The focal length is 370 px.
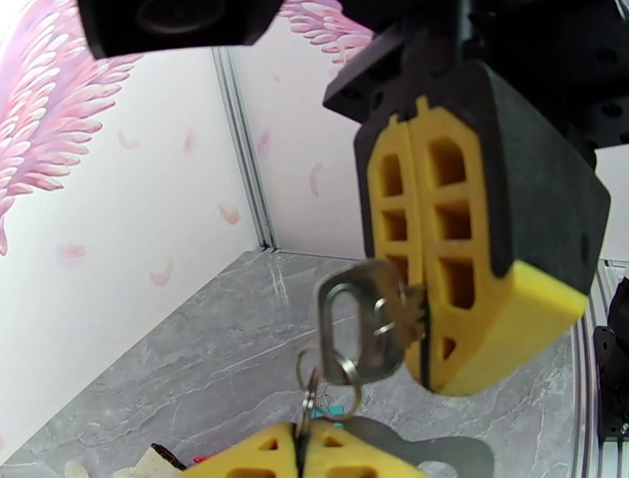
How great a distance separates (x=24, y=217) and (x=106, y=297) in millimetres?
216

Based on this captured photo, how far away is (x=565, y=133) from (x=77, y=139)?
0.66 meters

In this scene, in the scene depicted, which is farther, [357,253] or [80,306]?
[357,253]

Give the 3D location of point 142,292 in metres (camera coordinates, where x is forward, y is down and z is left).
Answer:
(0.646, 0.101, 0.330)

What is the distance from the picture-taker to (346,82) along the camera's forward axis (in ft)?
0.35

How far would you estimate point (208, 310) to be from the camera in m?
0.68

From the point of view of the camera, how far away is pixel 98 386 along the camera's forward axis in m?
0.51

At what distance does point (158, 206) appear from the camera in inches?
26.82

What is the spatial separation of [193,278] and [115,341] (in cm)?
22.7

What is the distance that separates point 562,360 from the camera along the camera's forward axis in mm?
386

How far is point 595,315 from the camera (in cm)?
43.3

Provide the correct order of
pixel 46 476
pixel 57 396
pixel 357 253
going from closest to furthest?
pixel 46 476 → pixel 57 396 → pixel 357 253

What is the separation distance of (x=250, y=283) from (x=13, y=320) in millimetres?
477

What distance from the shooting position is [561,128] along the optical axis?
0.07 metres

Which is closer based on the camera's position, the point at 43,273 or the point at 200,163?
the point at 43,273

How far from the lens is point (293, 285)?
70.9 centimetres

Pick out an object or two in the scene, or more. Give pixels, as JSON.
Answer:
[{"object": "keyring", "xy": [357, 402]}]

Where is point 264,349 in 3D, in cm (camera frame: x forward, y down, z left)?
(54.7, 16.9, 7.7)
